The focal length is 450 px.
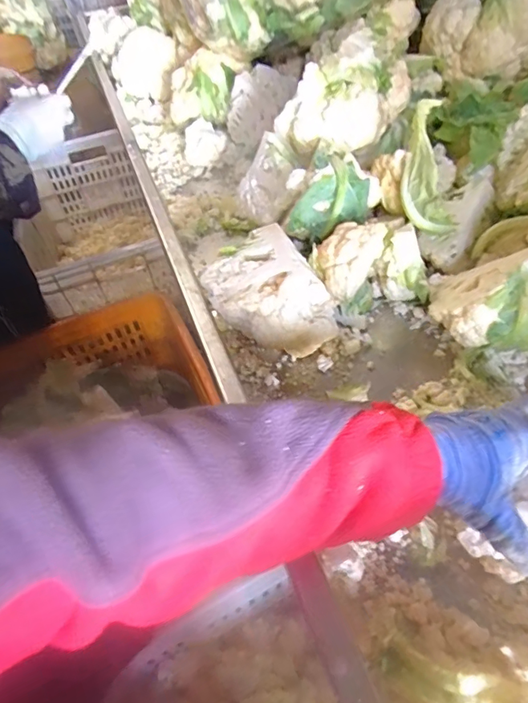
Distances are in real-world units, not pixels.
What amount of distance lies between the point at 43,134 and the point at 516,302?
0.68 metres

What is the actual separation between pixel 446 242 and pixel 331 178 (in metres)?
0.15

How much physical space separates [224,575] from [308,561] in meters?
0.11

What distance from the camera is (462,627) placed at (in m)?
0.31

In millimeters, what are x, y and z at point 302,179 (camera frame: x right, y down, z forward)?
(45, -201, 529)

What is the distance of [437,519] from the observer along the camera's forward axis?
369 mm

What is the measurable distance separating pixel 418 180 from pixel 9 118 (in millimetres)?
574

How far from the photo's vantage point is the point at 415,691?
0.915ft

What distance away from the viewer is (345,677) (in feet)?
0.86

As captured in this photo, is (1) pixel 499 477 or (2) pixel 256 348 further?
(2) pixel 256 348

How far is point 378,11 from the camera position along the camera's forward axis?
2.125 feet

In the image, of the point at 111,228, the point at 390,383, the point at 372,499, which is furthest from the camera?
the point at 111,228

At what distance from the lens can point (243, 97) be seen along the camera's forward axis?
0.70m

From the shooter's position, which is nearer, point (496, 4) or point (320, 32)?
point (496, 4)

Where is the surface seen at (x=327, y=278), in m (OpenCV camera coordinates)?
(0.068, -0.078, 0.487)

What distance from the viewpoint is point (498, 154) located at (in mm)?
540

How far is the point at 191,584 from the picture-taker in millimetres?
250

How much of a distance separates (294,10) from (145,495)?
2.385 feet

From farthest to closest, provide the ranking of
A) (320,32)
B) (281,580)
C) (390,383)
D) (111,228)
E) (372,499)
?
(111,228) → (320,32) → (281,580) → (390,383) → (372,499)

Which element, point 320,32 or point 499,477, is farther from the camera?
point 320,32

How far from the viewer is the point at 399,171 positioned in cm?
50.9

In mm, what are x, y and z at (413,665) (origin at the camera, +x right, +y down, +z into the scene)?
(94, 199, 287)

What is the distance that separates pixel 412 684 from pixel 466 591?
0.08 metres
